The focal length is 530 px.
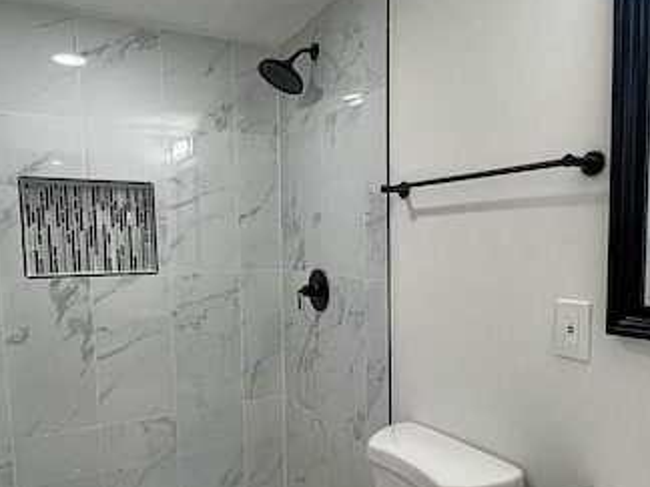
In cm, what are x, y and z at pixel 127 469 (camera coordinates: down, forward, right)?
(95, 213, -82)

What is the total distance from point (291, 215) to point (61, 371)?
1.11 metres

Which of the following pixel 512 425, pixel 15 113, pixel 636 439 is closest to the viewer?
pixel 636 439

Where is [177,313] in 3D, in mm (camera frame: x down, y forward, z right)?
(307, 2226, -620)

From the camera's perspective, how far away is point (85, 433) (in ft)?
6.74

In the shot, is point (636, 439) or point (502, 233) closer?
point (636, 439)

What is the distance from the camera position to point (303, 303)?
2249 millimetres

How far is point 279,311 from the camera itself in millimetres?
2444

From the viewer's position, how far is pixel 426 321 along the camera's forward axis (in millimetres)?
1527

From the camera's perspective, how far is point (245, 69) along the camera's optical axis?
2369 millimetres

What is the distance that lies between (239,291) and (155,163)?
2.09 feet

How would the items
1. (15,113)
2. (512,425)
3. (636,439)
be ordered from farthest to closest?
(15,113) > (512,425) > (636,439)

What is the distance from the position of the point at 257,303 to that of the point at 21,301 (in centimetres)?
92

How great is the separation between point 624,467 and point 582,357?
227 millimetres

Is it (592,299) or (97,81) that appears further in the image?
(97,81)

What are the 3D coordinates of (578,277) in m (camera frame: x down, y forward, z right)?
(0.08, 1.09, 0.53)

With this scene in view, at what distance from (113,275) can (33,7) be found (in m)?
1.00

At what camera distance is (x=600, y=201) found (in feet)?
3.48

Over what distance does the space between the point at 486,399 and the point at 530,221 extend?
0.46m

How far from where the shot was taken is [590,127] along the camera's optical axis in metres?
1.09

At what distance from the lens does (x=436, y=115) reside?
1.50 m

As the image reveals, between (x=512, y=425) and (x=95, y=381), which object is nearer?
(x=512, y=425)

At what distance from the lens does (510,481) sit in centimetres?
115
